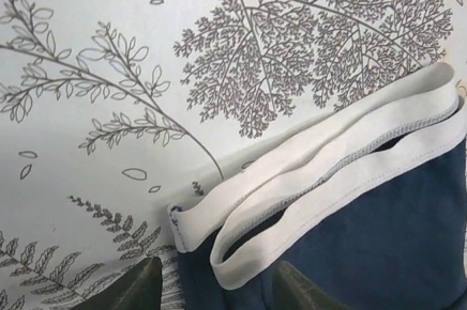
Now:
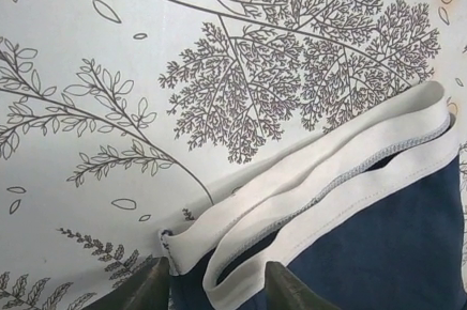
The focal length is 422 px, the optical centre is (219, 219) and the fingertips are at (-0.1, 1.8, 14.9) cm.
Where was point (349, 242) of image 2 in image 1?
[354, 223]
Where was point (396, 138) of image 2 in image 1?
[405, 119]
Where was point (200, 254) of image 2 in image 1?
[208, 230]
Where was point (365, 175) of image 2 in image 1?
[372, 156]
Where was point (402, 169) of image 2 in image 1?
[409, 151]
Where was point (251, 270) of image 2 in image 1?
[257, 249]
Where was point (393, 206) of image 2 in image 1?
[399, 189]
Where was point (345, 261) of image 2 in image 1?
[349, 243]
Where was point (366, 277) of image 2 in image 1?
[370, 260]
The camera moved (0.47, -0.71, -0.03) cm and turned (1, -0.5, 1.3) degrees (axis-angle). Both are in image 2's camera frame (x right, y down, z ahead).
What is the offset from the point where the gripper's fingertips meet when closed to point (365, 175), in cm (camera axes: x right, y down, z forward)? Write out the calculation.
In image 1: (372, 156)
Lens distortion: small, but the shift is too small to rely on once the turn is undone
Depth ≈ 17.0 cm
Right of the camera = (x - centre x) · depth / focal length = (365 - 219) · 17.0 / 422 = 5.9 cm
Down from the camera = (y - centre y) · depth / focal length = (175 - 219) · 17.0 / 422 = -1.8 cm
From the fingertips = (right, down, depth) - fingertips = (5.9, -1.8, 17.0) - (-0.1, 1.8, 14.9) = (6.0, -3.6, 2.1) cm
Is that point where the fingertips would close? no
